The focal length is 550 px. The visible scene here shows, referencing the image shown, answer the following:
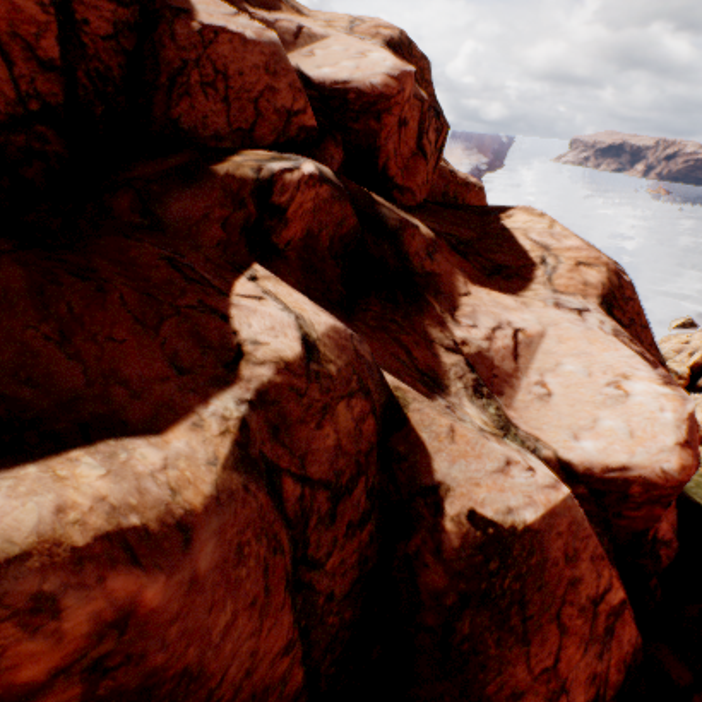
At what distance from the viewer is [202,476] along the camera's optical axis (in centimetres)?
736

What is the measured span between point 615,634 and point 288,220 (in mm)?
13168

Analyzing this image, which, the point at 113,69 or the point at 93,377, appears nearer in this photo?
the point at 93,377

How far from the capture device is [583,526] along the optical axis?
1213 cm

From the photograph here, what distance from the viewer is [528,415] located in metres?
15.5

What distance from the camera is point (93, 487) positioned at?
6.20 metres

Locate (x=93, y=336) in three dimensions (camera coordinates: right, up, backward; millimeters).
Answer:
(-4177, 263, -8881)

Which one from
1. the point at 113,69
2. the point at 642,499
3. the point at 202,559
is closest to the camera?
the point at 202,559

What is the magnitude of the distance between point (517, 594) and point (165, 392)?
783 centimetres

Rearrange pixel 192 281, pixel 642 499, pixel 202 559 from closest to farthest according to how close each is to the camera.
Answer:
1. pixel 202 559
2. pixel 192 281
3. pixel 642 499

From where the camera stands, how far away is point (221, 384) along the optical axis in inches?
359

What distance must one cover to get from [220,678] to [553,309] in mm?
15407

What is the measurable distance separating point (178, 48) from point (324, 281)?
839 centimetres

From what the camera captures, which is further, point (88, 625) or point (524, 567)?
point (524, 567)

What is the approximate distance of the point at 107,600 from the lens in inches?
215

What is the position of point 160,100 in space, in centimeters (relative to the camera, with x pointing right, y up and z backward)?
(-570, 754, -1594)

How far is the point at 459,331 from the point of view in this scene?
53.9 ft

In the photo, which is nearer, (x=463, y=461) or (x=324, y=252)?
(x=463, y=461)

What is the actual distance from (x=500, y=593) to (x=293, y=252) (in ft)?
30.8

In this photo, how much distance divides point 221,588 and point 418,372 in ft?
27.4

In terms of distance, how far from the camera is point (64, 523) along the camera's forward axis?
5642 mm

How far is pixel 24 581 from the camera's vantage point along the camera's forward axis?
5.01 m

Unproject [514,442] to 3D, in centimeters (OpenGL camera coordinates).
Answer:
(401, -220, -1360)
